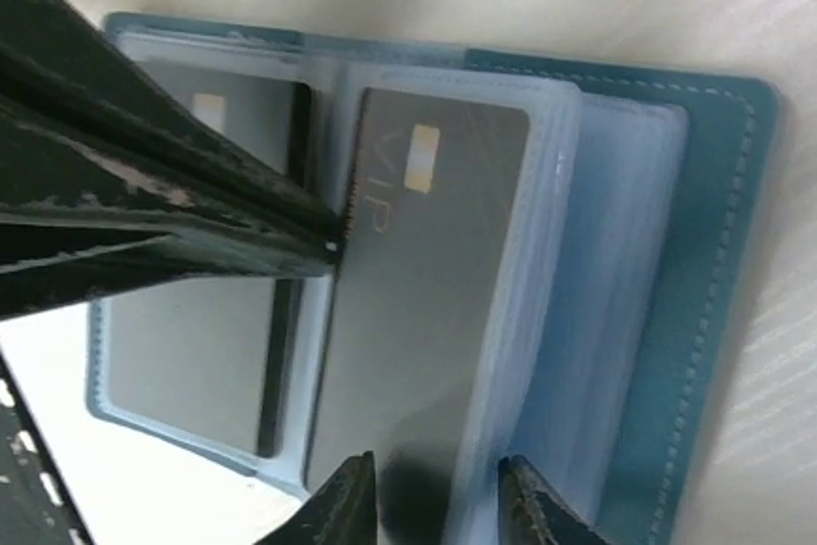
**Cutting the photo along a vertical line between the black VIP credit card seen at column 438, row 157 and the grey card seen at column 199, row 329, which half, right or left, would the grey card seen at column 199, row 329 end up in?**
Left.

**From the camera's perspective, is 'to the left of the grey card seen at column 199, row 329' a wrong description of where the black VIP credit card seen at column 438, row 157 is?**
Yes.

